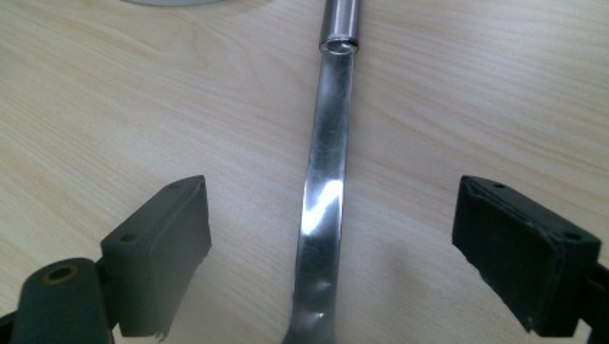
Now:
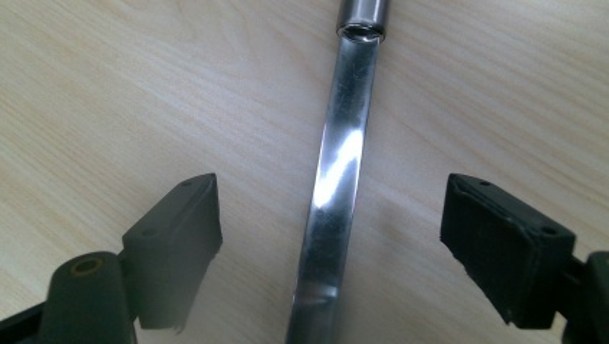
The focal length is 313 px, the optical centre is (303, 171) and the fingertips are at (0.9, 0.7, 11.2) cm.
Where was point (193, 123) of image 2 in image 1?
[204, 128]
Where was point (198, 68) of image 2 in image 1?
[209, 86]
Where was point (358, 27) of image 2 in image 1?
[336, 40]
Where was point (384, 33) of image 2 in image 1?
[358, 46]
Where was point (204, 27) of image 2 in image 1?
[214, 58]
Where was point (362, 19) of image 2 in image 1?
[339, 35]
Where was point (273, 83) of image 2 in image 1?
[270, 93]
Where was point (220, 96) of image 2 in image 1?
[227, 105]
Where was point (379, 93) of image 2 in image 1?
[360, 93]
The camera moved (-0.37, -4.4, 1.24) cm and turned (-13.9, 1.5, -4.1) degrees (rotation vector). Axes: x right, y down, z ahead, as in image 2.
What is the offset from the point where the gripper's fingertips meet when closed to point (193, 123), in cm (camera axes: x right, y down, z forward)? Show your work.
Same point in image 1: (204, 128)
Lens distortion: small
Corrected for the turn = (204, 128) rotated by (13.9, -1.5, 4.1) degrees = (194, 37)
Disparity in y = 37 − 123 = -86 px
Pixels from centre = 37 − 171 = -134 px
Depth = (focal length × move down − pixels from centre × move ahead) / disparity = (313 × (-4.4) − (-134) × 1.24) / (-86) = (-1377.2 − (-166.16)) / (-86) = -1211.04 / (-86) = 14.1 cm
Right of the camera = (x − centre x) × depth / focal length = (193 − 303) × 14.1 / 313 = -5.0 cm
Down from the camera = (y − centre y) × depth / focal length = (123 − 171) × 14.1 / 313 = -2.2 cm
From the fingertips = (right, down, depth) − fingertips = (-5.0, -2.2, 14.1) − (0.9, 0.7, 11.2) = (-5.9, -2.9, 2.9) cm
Is that point where the fingertips would close? no
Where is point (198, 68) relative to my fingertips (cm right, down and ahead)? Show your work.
Same point in image 1: (209, 86)
Lens distortion: small
Corrected for the turn = (209, 86) rotated by (13.9, -1.5, 4.1) degrees = (199, -12)
Disparity in y = -12 − 68 = -80 px
Pixels from centre = -12 − 171 = -183 px
Depth = (focal length × move down − pixels from centre × move ahead) / disparity = (313 × (-4.4) − (-183) × 1.24) / (-80) = (-1377.2 − (-226.92)) / (-80) = -1150.28 / (-80) = 14.4 cm
Right of the camera = (x − centre x) × depth / focal length = (198 − 303) × 14.4 / 313 = -4.8 cm
Down from the camera = (y − centre y) × depth / focal length = (68 − 171) × 14.4 / 313 = -4.7 cm
From the fingertips = (right, down, depth) − fingertips = (-4.8, -4.7, 14.4) − (0.9, 0.7, 11.2) = (-5.7, -5.4, 3.2) cm
Is that point where the fingertips would close? no
